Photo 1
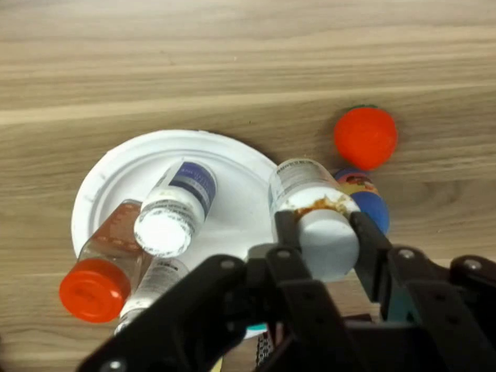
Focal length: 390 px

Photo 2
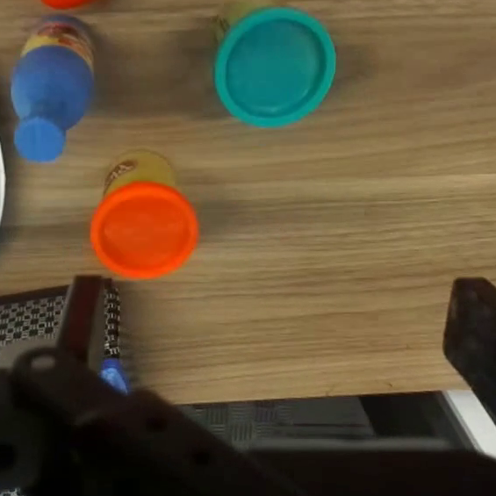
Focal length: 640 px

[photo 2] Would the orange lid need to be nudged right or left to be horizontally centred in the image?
Right

